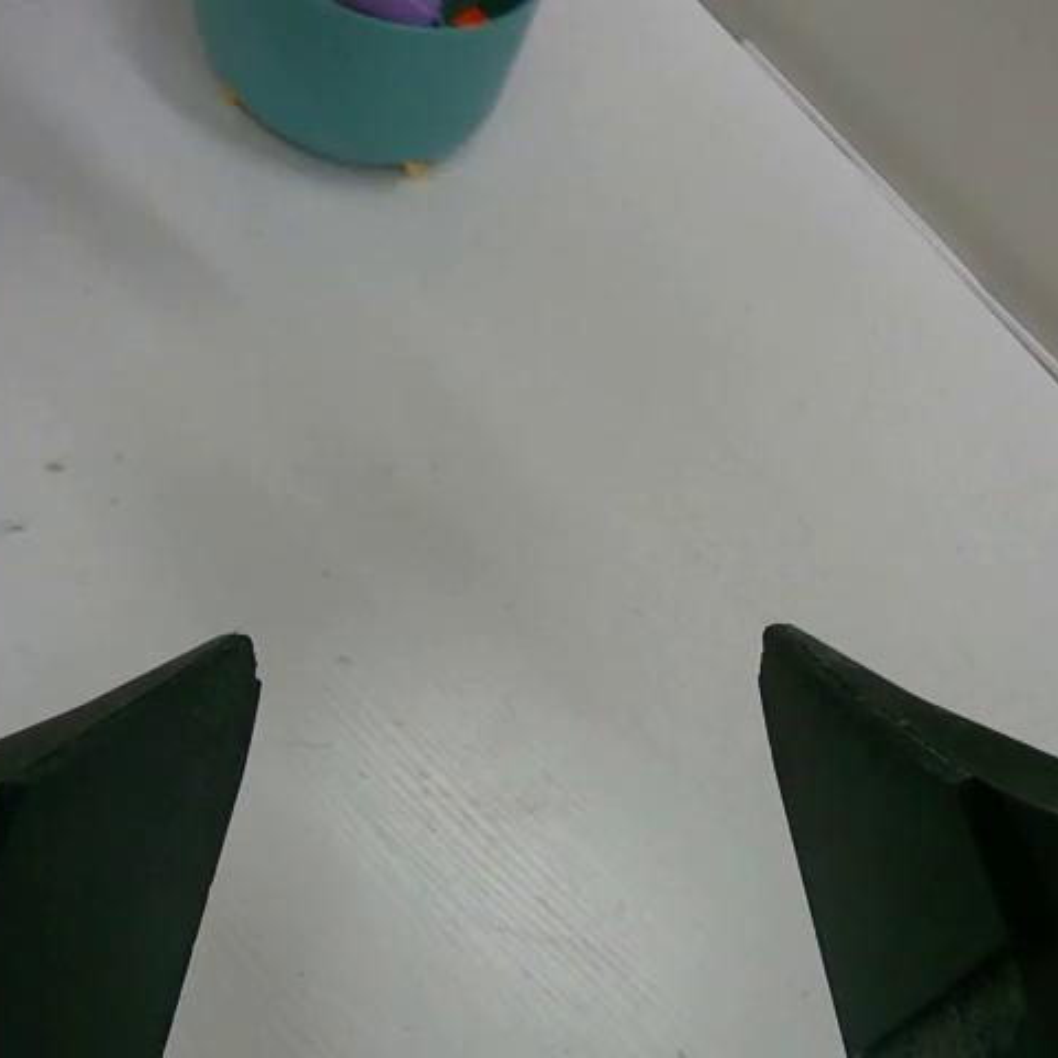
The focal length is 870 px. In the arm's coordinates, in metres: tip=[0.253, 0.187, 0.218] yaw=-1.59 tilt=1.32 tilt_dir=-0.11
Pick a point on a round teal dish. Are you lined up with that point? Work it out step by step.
Round teal dish: pixel (353, 87)
Spot straight below the gripper: (338, 798)
Offset right in the picture ≈ -0.029 m
Offset up in the picture ≈ 0.272 m
Picture right, in the arm's axes = (cos(yaw), sin(yaw)) = (cos(-1.59), sin(-1.59)) = (-0.019, -1.000)
Picture up, in the arm's axes = (-sin(yaw), cos(yaw)) = (1.000, -0.019)
Move = offset right × picture right + offset up × picture up = -0.029 × (-0.019, -1.000) + 0.272 × (1.000, -0.019) = (0.273, 0.024) m
New position = tip + move = (0.253, 0.187) + (0.273, 0.024) = (0.526, 0.211) m
Length of the move = √(0.273² + 0.024²) = 0.274 m
Lined up (within 0.02 m)? 0.274 ≥ 0.02, so no
